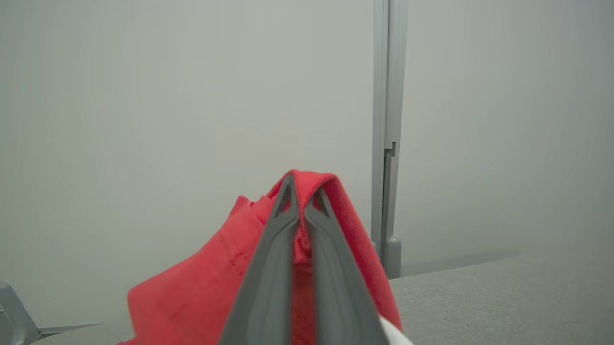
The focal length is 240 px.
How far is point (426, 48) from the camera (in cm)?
49.6
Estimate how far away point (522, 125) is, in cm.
56.9
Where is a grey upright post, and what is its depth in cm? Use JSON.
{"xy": [386, 120], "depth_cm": 53.7}
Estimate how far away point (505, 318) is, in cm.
26.1
